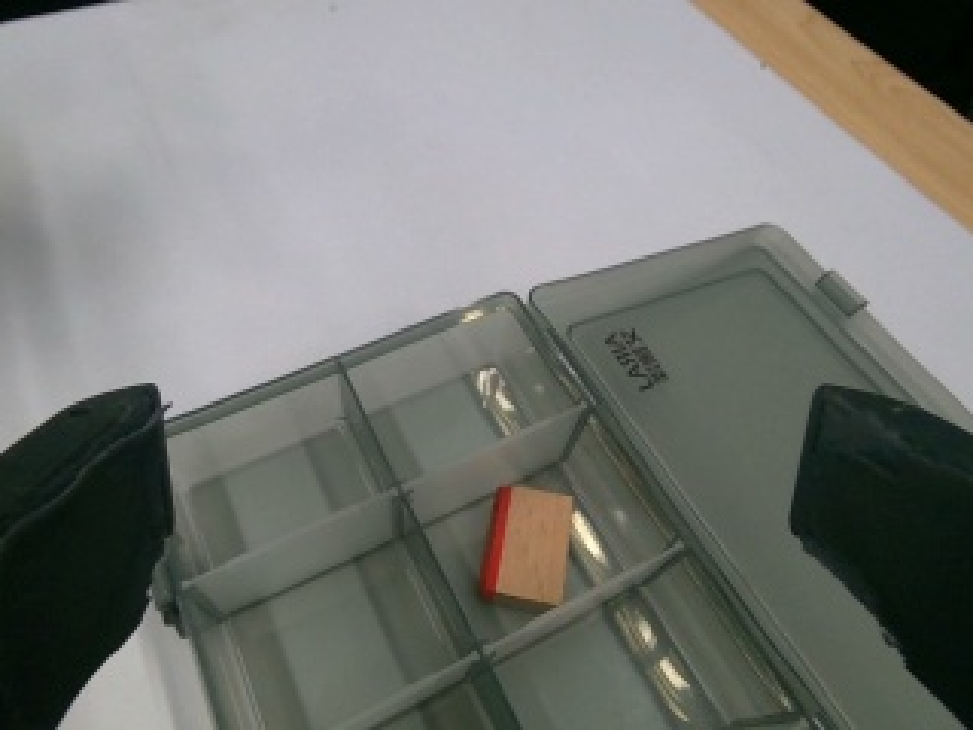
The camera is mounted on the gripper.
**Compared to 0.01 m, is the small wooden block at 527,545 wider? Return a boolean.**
True

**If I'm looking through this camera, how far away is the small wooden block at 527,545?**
20.5 cm

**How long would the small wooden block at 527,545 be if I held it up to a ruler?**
3.7 cm

